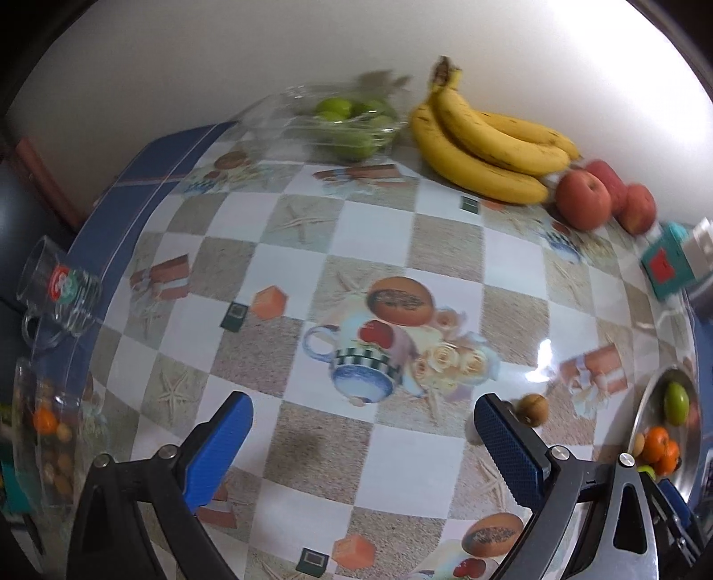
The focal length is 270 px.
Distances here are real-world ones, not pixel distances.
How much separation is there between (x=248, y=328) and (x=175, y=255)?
131 mm

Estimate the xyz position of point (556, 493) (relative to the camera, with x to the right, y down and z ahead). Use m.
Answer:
(0.051, 0.047, 0.046)

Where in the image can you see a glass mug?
(62,295)

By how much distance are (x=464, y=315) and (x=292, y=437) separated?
15.6 centimetres

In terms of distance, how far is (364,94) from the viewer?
0.928 ft

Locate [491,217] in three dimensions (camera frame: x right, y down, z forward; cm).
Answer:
(13.0, -9.7, 23.9)

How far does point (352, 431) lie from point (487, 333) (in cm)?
12.4

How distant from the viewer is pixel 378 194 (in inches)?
9.84

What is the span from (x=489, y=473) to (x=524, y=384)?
0.238ft

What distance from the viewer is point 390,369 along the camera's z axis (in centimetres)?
19.0

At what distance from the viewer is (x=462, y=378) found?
18.5 cm

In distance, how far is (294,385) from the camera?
18.8 centimetres

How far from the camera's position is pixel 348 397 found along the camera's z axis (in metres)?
0.184

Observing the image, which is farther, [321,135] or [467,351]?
[321,135]

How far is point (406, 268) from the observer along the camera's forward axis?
0.218 meters

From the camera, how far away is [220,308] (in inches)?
8.32

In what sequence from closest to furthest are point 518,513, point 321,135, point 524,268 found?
point 518,513
point 524,268
point 321,135

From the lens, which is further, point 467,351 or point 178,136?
point 178,136

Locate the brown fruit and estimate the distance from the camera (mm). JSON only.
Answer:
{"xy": [533, 408], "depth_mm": 153}
